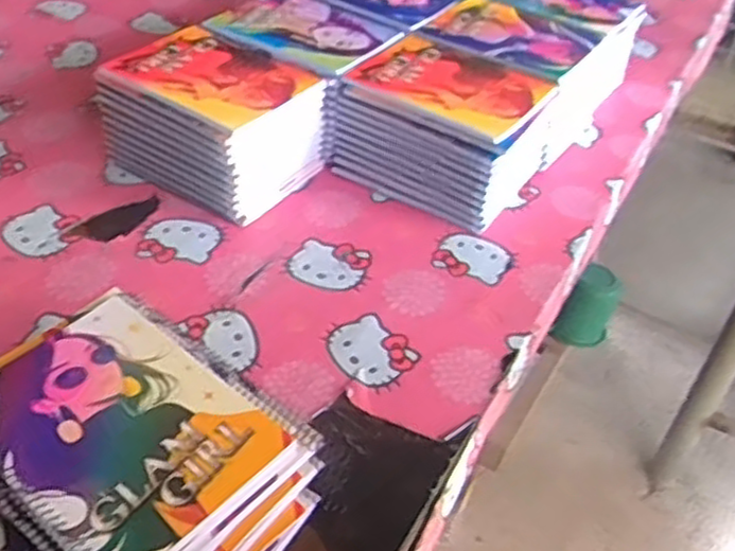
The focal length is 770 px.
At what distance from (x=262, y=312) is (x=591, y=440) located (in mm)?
1300

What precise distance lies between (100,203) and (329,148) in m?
0.268

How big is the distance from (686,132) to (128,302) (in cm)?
189.3

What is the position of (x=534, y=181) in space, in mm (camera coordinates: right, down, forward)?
(209, -118, 968)

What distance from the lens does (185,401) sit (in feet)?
1.786

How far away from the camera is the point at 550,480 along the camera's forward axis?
1690 mm

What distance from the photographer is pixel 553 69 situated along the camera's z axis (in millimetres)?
941

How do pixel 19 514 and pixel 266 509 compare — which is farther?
pixel 266 509

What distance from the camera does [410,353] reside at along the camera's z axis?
2.376 ft

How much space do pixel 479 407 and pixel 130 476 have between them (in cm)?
31.8

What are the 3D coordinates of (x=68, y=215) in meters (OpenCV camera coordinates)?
(-0.323, -0.065, 0.834)

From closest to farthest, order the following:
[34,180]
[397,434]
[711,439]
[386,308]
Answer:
[397,434]
[386,308]
[34,180]
[711,439]

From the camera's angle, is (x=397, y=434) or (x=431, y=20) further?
(x=431, y=20)

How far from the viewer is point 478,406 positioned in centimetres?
68.7

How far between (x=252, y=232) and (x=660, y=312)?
1764mm

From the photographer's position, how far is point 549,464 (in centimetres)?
171.3

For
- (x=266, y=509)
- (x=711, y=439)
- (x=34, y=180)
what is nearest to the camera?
(x=266, y=509)

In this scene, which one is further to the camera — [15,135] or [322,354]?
[15,135]

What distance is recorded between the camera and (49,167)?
0.902 meters

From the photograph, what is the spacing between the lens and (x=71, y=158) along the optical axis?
917 millimetres

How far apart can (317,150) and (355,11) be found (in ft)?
0.736

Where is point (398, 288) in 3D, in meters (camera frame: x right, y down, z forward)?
(0.032, 0.014, 0.794)

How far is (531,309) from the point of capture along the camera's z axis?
785 millimetres
